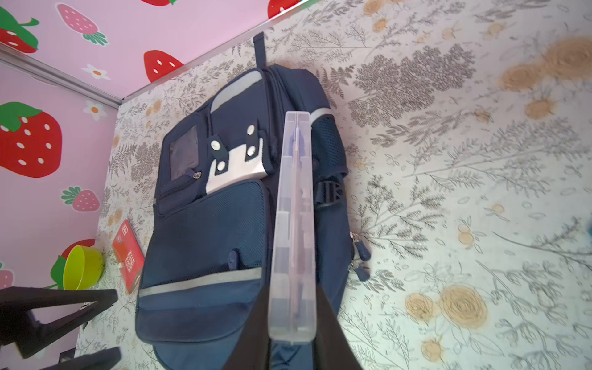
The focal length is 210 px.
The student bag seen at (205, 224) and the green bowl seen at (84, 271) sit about 19.2 inches from each other.
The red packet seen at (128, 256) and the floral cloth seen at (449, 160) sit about 26.3 inches from each other.
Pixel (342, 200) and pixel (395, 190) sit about 3.0 inches from each other.
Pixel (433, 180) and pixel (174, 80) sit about 25.1 inches from each other.
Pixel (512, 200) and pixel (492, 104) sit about 4.1 inches from each other.
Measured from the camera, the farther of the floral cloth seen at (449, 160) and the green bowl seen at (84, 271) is the green bowl.
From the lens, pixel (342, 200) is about 9.8 inches away.
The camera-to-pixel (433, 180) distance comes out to 9.8 inches.
